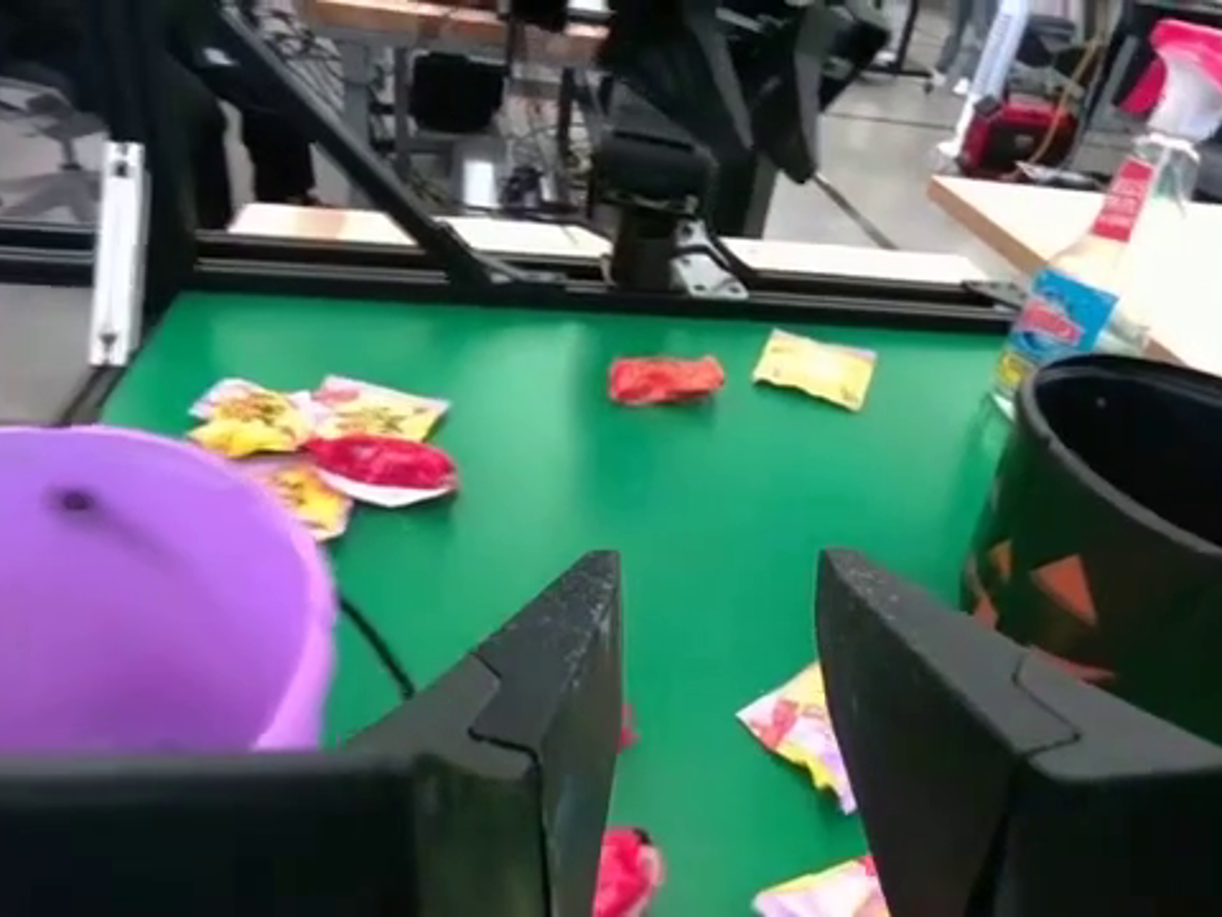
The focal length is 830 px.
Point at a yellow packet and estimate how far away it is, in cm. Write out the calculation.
Location: (803, 365)
Endpoints: (766, 351), (868, 382)
Apparent span = sqrt((868 - 766)**2 + (382 - 351)**2) = 107 px
True span ~ 8.1 cm
Distance = focal length * true span / apparent span = 830 * 8.1 / 107 = 62.8 cm
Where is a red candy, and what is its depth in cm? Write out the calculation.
Location: (372, 459)
Endpoints: (310, 454), (455, 468)
Apparent span = sqrt((455 - 310)**2 + (468 - 454)**2) = 146 px
True span ~ 7.7 cm
Distance = focal length * true span / apparent span = 830 * 7.7 / 146 = 43.8 cm
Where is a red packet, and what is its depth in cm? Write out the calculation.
Location: (650, 380)
Endpoints: (609, 380), (724, 380)
Apparent span = 724 - 609 = 115 px
True span ~ 8.0 cm
Distance = focal length * true span / apparent span = 830 * 8.0 / 115 = 57.7 cm
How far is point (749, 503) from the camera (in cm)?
49.6
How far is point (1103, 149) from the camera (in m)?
4.039
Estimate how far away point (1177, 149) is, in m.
0.504
